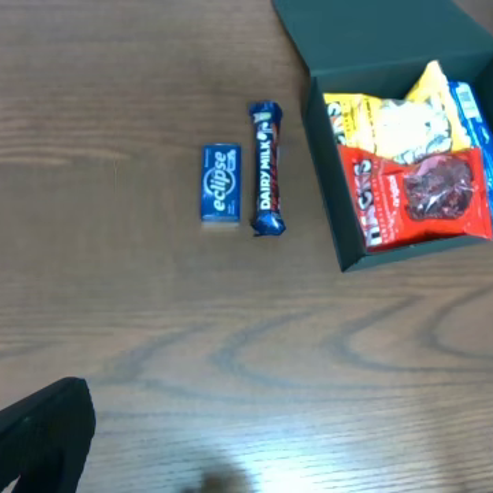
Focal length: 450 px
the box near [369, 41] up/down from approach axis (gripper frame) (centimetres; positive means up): +6.1
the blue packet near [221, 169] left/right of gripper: left
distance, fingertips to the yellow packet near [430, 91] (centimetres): 42.1
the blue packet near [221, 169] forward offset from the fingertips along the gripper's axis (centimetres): 36.7
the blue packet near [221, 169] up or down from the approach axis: down
